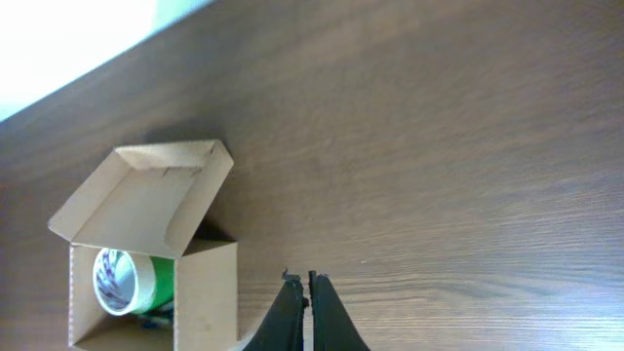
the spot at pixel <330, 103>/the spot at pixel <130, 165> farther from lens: The spot at pixel <130, 165>
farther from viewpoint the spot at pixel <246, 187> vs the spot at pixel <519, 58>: The spot at pixel <246, 187>
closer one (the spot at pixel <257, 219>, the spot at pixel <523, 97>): The spot at pixel <523, 97>
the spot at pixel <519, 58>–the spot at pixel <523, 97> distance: 1.4 inches
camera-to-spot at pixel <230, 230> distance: 16.6 inches
